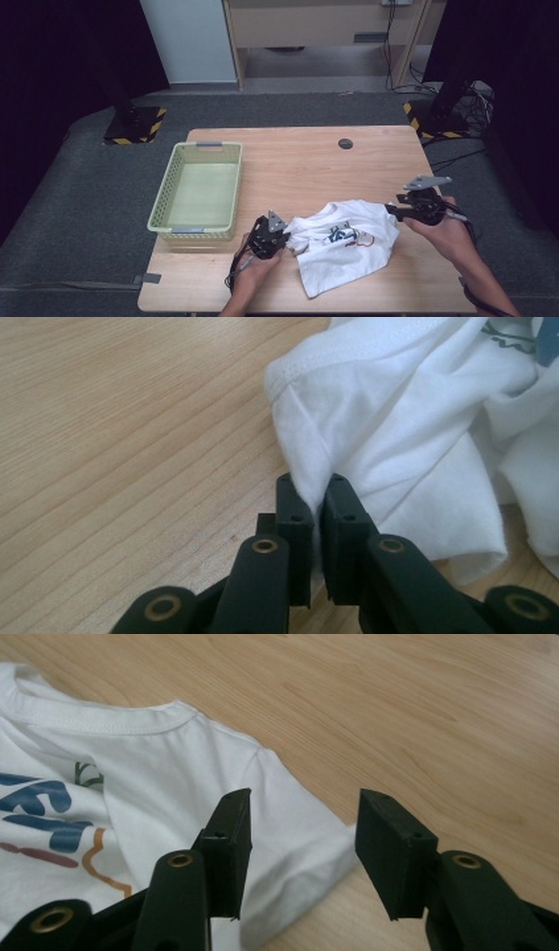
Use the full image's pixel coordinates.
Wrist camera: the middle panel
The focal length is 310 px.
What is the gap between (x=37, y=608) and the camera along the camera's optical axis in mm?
103

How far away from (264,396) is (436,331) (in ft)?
0.252

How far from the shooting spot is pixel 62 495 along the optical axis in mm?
121

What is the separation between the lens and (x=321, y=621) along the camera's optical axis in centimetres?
10.2

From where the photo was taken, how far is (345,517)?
7.7 centimetres

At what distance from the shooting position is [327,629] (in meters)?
0.101

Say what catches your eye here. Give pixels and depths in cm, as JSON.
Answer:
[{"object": "white fabric", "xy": [403, 415], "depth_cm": 11.2}]

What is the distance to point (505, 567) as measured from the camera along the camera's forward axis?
0.097 meters

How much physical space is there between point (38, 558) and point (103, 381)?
0.084 meters

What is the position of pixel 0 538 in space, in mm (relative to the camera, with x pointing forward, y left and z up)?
(114, 104, -23)

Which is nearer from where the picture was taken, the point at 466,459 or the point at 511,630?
the point at 511,630

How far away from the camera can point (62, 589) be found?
0.347ft

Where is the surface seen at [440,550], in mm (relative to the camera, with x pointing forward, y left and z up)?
(96, -50, -24)

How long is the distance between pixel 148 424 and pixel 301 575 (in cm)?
10.0

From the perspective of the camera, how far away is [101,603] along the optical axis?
4.09 inches

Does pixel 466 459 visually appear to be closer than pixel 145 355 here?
Yes

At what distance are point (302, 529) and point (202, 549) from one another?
0.168 feet
